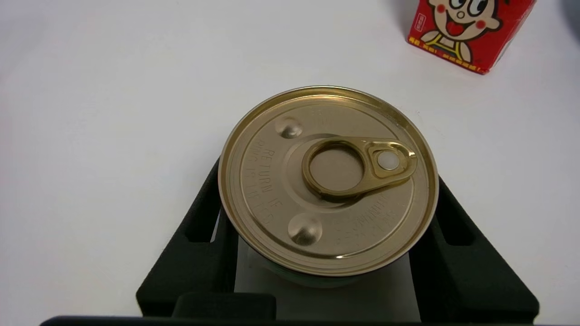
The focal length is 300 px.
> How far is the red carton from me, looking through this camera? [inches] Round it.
6
